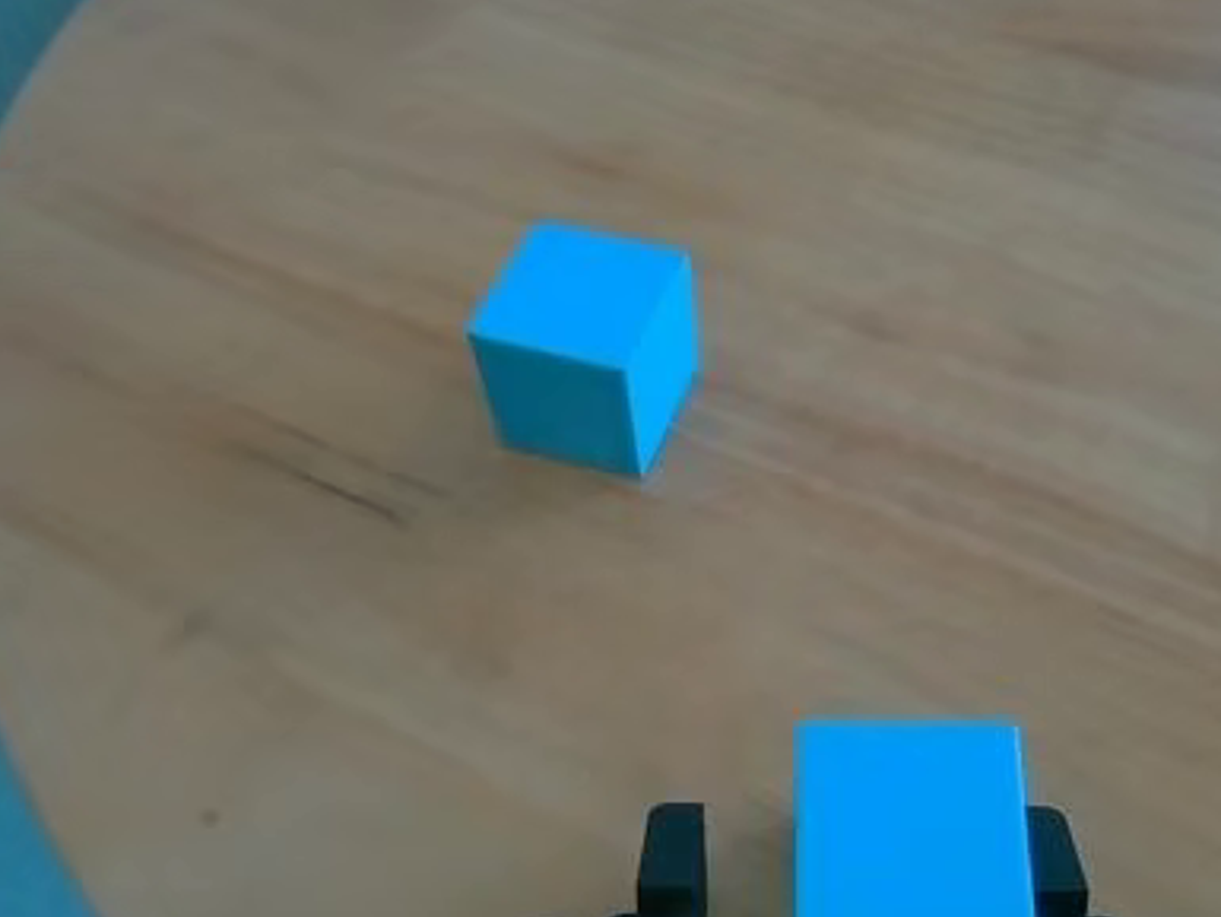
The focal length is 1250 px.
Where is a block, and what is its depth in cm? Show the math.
Position in the image: (911, 855)
Endpoints: (794, 864), (1032, 864)
Size in pixels = 1032 − 794 = 238 px
Physical size ≈ 2.9 cm
Depth = focal length × physical size / size in pixels = 1250 × 2.9 / 238 = 15.2 cm
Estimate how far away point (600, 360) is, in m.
0.21
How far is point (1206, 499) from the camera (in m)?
0.23
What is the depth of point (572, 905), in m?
0.18
